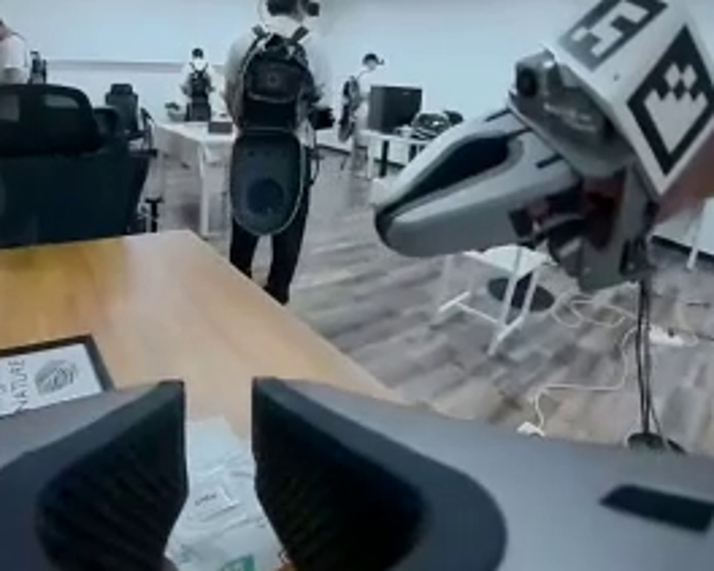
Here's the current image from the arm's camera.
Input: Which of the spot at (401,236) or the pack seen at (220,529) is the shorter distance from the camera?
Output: spot at (401,236)
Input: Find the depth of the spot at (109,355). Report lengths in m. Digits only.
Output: 0.518
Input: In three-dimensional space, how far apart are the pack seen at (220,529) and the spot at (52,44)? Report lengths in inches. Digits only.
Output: 233.3
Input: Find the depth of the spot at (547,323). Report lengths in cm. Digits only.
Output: 255.0
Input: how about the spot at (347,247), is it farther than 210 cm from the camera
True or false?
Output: true
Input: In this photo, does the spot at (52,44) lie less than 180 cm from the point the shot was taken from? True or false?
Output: false
